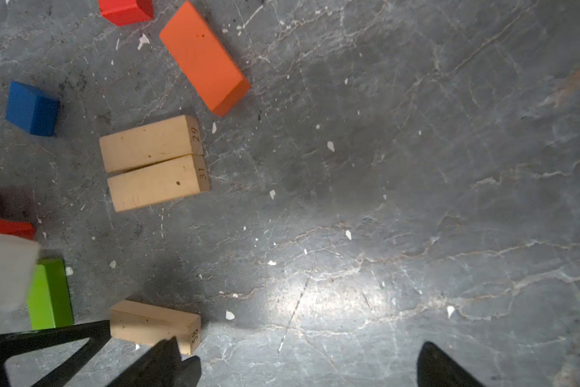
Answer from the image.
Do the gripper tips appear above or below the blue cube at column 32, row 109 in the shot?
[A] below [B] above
A
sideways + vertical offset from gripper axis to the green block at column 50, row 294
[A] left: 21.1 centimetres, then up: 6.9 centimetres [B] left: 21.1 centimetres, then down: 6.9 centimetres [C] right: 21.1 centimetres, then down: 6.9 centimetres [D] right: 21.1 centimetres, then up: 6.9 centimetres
B
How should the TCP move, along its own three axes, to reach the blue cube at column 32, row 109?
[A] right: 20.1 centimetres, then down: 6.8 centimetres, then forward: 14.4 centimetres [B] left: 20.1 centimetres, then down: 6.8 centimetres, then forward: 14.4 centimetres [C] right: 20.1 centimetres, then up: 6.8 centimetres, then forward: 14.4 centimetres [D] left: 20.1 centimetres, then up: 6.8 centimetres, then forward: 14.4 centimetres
D
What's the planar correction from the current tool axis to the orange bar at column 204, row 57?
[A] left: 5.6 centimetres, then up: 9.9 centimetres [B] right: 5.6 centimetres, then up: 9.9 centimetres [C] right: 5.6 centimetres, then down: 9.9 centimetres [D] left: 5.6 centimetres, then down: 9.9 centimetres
A
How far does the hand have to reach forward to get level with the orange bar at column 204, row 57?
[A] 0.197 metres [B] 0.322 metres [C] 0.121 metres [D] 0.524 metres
C
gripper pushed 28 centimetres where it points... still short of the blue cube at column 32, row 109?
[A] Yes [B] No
B
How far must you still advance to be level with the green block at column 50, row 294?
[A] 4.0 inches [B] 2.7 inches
A
